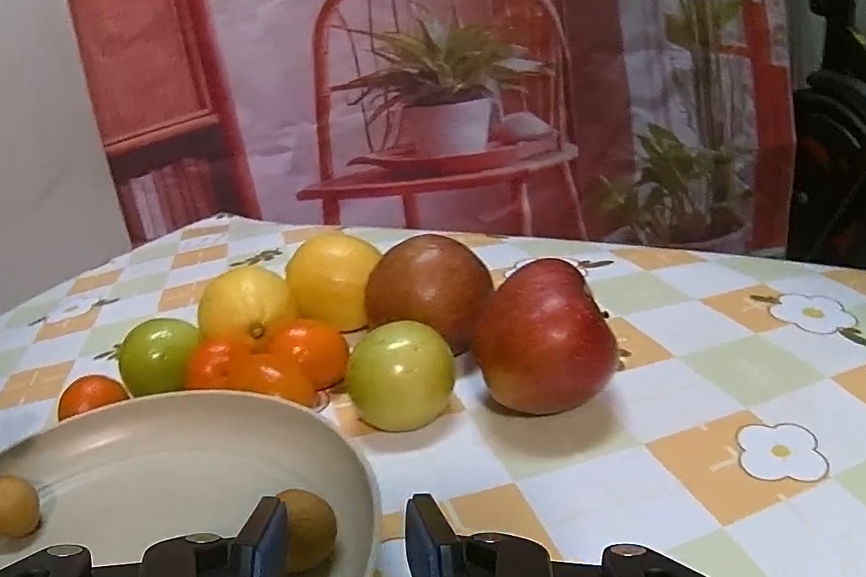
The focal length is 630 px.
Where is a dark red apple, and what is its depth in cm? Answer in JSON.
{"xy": [543, 345], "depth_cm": 22.9}
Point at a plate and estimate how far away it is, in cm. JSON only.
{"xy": [131, 474], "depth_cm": 26.3}
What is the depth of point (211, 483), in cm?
24.8
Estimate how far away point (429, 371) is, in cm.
25.6
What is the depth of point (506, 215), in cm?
99.3
